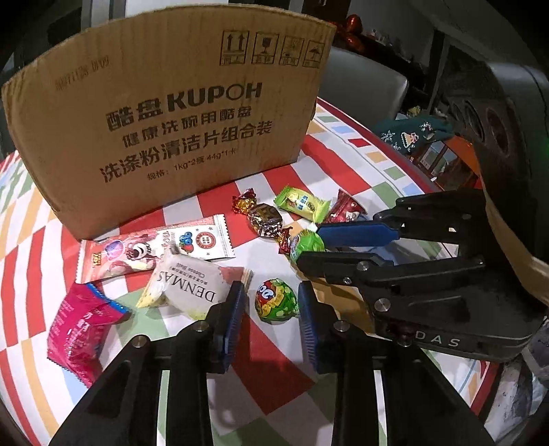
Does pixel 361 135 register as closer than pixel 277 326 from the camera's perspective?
No

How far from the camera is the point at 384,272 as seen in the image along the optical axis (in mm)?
87

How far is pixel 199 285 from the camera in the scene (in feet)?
0.363

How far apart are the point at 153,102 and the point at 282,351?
0.556 feet

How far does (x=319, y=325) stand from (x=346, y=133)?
0.308 m

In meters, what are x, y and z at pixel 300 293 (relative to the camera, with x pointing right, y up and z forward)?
(0.016, -0.034, 0.115)

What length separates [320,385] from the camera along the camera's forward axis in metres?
0.107

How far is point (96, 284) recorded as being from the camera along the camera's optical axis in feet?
0.378

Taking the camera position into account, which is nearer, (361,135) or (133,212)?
(133,212)

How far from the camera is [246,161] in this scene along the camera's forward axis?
0.177 meters

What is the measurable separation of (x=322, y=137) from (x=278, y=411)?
30.9cm

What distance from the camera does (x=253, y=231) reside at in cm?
16.5

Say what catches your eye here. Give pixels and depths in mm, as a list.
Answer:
- grey chair (364, 89): 540 mm
- cardboard box (172, 120): 107 mm
- checked tablecloth (281, 371): 110 mm
- colourful-wrapped lollipop (276, 301): 114 mm

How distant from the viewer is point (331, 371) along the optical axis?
0.066m

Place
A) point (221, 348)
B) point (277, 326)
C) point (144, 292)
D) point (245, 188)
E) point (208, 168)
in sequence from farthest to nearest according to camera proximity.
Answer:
point (245, 188) > point (208, 168) > point (277, 326) > point (144, 292) > point (221, 348)

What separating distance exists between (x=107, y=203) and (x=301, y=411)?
0.194 meters

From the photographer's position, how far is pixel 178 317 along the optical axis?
11.8 centimetres

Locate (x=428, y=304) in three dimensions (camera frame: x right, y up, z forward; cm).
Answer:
(6.1, -2.8, 6.2)
